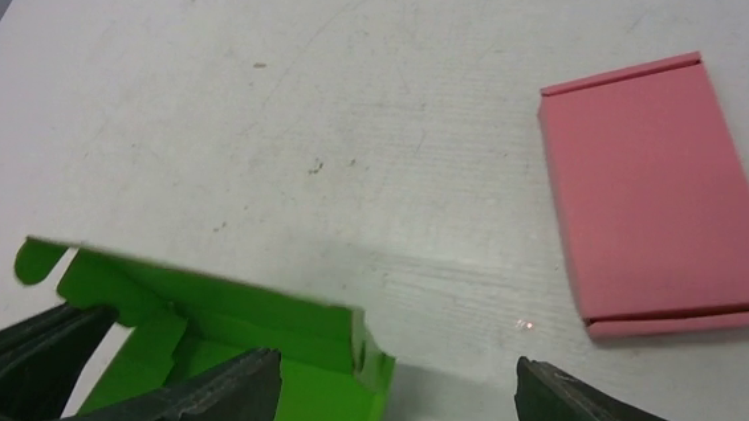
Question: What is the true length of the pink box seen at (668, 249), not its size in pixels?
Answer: ~12.6 cm.

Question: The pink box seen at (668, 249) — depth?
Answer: ~22.2 cm.

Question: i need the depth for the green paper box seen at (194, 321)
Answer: ~27.0 cm.

